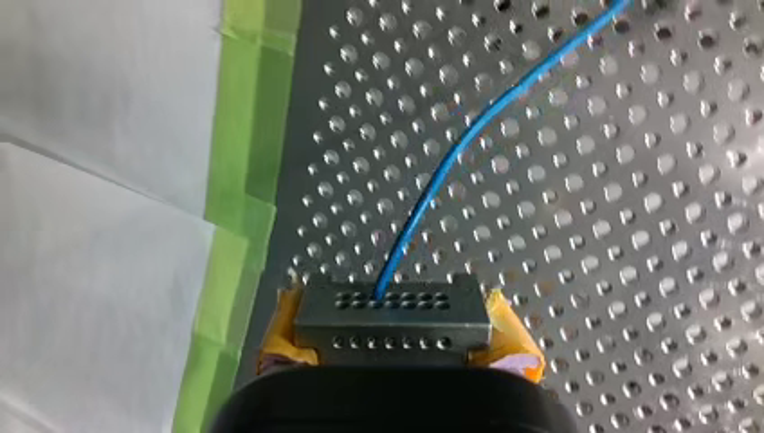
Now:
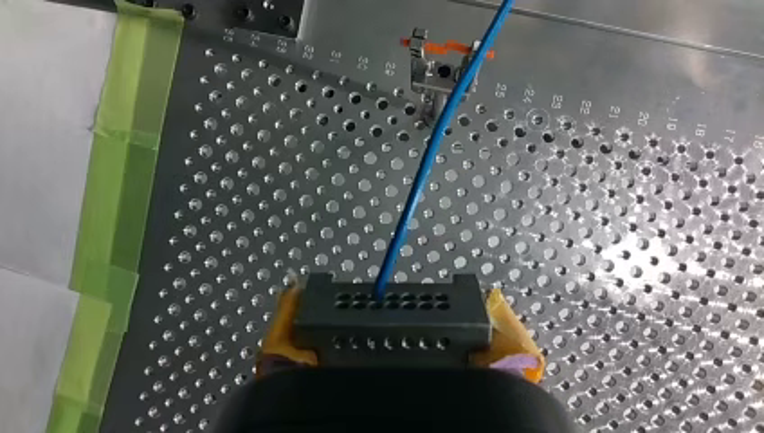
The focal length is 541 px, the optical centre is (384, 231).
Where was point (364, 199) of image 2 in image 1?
[561, 116]
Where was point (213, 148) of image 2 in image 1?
[360, 50]
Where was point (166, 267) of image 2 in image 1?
[305, 200]
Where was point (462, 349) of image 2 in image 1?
moved
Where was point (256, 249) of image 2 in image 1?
[411, 182]
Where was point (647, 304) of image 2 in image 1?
out of view
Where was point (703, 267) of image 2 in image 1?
out of view
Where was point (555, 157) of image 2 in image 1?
out of view
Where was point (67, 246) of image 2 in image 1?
[199, 171]
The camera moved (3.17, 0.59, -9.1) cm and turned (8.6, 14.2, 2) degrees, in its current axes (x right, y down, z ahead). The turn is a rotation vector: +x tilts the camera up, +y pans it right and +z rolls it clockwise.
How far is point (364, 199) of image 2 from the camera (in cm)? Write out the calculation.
Match in image 1: (561, 116)
Lens distortion: small
Corrected for the turn = (561, 116) rotated by (-8.6, -14.2, -2) degrees = (416, 199)
Parallax in x = 416 - 364 = 52 px
Pixels from centre = 416 - 384 = 32 px
Depth = (focal length * move right - pixels from centre * move ahead) / parallax = (541 * 3.17 - 32 * (-9.1)) / 52 = (1714.97 - (-291.2)) / 52 = 2006.17 / 52 = 38.6 cm
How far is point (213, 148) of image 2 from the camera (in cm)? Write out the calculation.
Match in image 1: (360, 50)
Lens distortion: small
Corrected for the turn = (360, 50) rotated by (-8.6, -14.2, -2) degrees = (220, 134)
Parallax in y = 134 - 148 = -14 px
Pixels from centre = 134 - 231 = -97 px
Depth = (focal length * move down - pixels from centre * move ahead) / parallax = (541 * 0.59 - (-97) * (-9.1)) / (-14) = (319.19 - 882.7) / (-14) = -563.51 / (-14) = 40.3 cm
